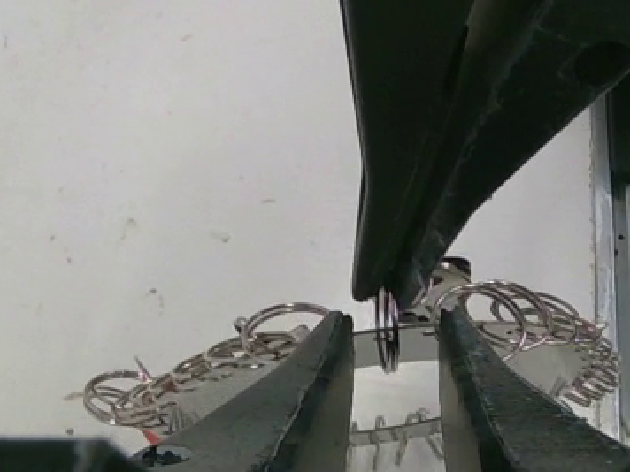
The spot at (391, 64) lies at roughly 9.6 centimetres from the camera.
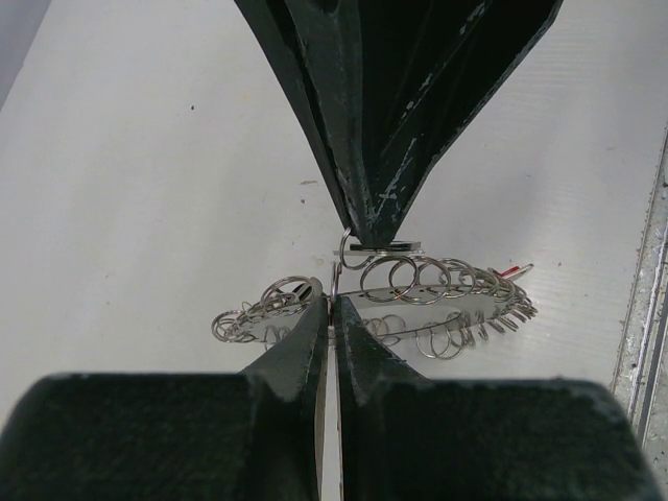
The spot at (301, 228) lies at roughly 32.7 centimetres from the camera.
